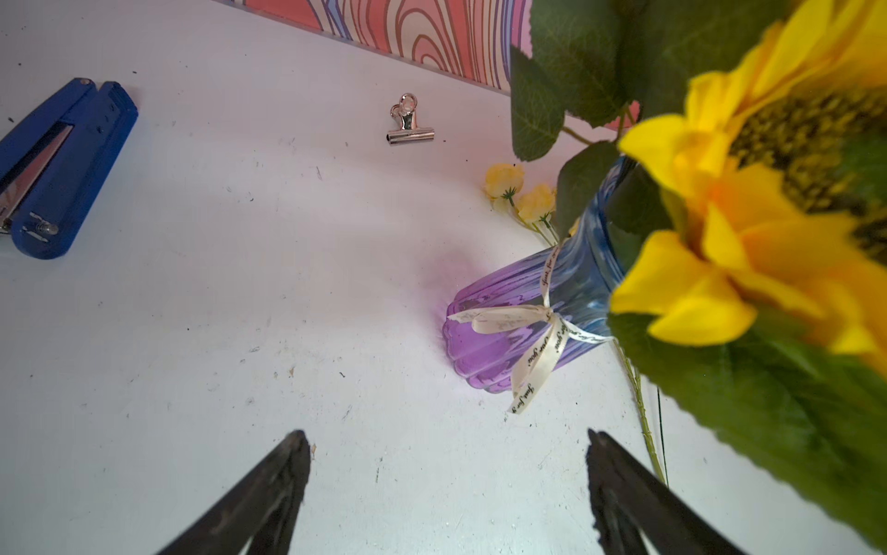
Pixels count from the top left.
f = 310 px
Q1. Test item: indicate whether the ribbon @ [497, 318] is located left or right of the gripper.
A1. The ribbon @ [497, 318]? right.

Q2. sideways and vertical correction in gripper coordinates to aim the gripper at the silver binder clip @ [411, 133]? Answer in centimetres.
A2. It's 4.2 centimetres left and 5.7 centimetres up.

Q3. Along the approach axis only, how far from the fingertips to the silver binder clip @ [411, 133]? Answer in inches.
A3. Looks like 14.9 inches.

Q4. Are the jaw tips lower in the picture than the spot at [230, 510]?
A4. No.

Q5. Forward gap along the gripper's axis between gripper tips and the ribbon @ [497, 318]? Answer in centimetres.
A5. Looks like 12.8 centimetres.

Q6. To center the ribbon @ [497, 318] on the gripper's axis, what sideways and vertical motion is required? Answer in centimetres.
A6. You'd move 4.0 centimetres right and 4.3 centimetres down.

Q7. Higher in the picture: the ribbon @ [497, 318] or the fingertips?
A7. In the picture, the ribbon @ [497, 318] appears higher than the fingertips.

